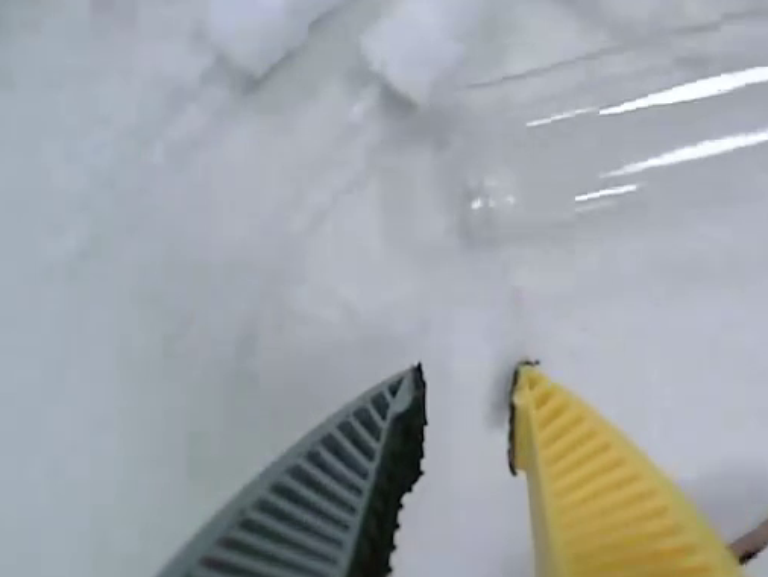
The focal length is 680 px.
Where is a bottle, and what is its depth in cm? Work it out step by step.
Location: (566, 141)
Edges: (682, 31), (717, 174)
Size in the image = √((717 − 682)² + (174 − 31)²) = 147 px
Actual size ≈ 3.8 cm
Distance from the camera = focal length × actual size ÷ size in the image = 680 × 3.8 ÷ 147 = 17.6 cm
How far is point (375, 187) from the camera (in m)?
0.205
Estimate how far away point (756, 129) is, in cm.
17.6
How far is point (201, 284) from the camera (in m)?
0.227
